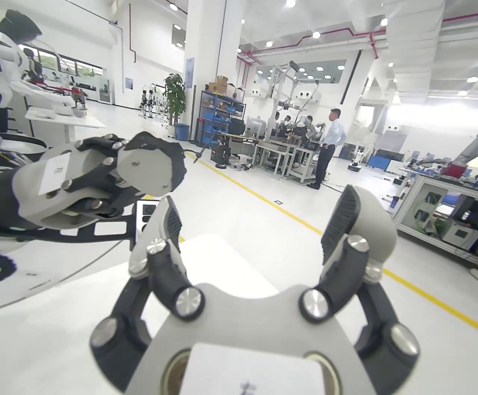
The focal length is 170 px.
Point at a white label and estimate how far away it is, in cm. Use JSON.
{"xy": [216, 369], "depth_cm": 4.2}
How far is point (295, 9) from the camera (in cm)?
463.8
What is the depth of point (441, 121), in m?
4.900
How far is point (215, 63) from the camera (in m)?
4.764
